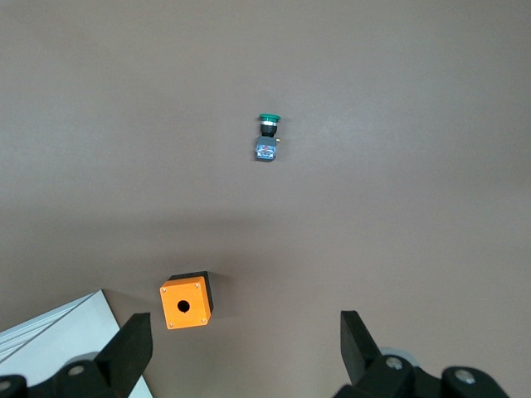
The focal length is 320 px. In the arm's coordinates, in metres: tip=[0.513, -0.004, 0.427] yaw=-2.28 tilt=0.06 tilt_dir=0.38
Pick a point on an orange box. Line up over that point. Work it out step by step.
Orange box: pixel (185, 293)
Where the gripper would land: (271, 211)
Gap right in the image: about -0.149 m
Gap up in the image: about -0.134 m
Image right, in the arm's axes = (cos(yaw), sin(yaw)) = (cos(-2.28), sin(-2.28)) = (-0.651, -0.759)
Image up, in the arm's axes = (-sin(yaw), cos(yaw)) = (0.759, -0.651)
Move = gap right * image right + gap up * image up = -0.149 * (-0.651, -0.759) + (-0.134) * (0.759, -0.651) = (-0.005, 0.200) m
Goal = tip + move = (0.513, -0.004) + (-0.005, 0.200) = (0.508, 0.196) m
Distance to move = sqrt((-0.005)^2 + 0.200^2) = 0.200 m
Lined up before the move (within 0.02 m)? 0.200 >= 0.02, so no
